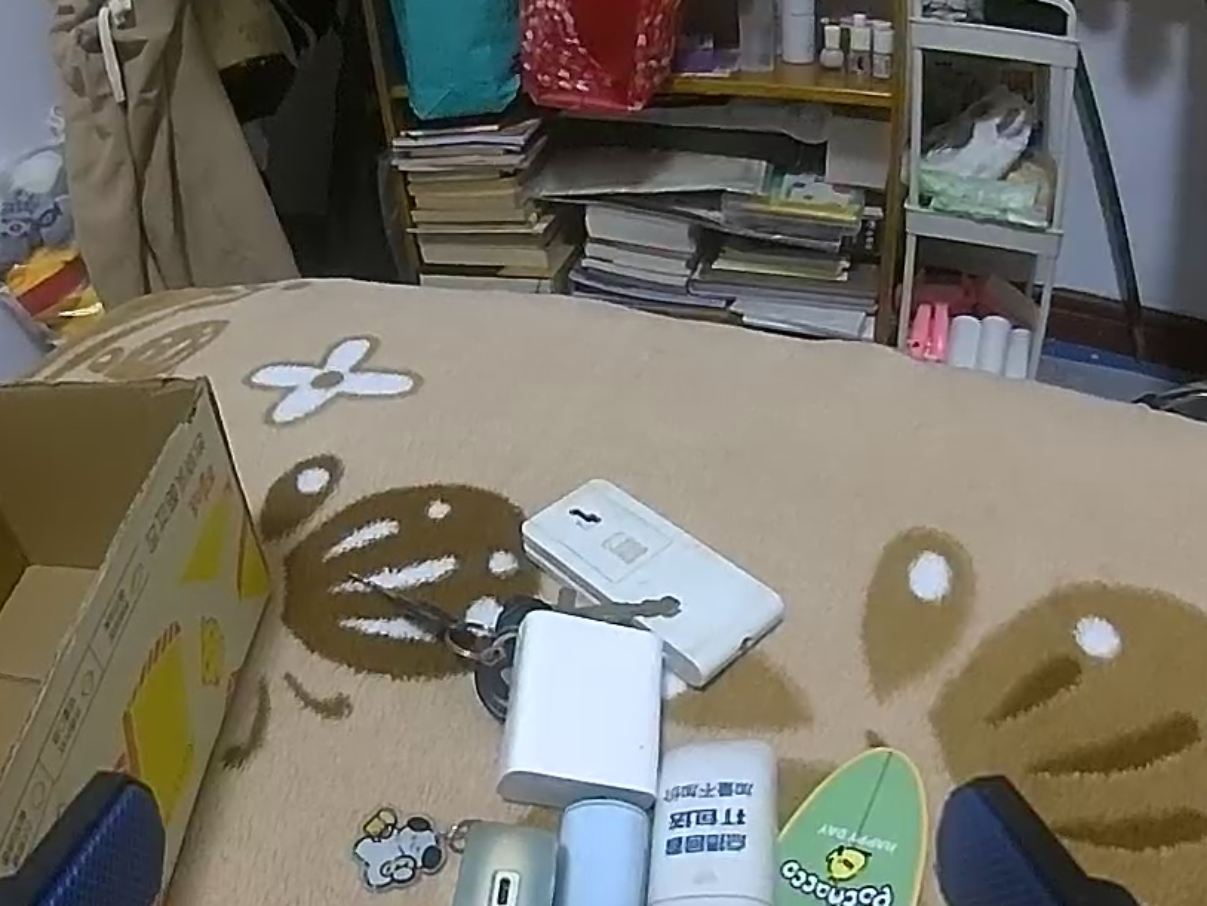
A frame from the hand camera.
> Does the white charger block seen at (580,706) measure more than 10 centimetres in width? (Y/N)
N.
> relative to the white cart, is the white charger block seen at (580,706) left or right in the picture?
Left.
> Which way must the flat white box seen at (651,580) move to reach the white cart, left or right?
Right.
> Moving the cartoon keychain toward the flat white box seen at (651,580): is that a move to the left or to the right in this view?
Right.
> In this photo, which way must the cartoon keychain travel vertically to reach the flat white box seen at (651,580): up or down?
Up.
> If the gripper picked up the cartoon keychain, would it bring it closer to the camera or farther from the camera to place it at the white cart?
Farther.
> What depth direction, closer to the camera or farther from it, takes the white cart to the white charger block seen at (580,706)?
Closer.
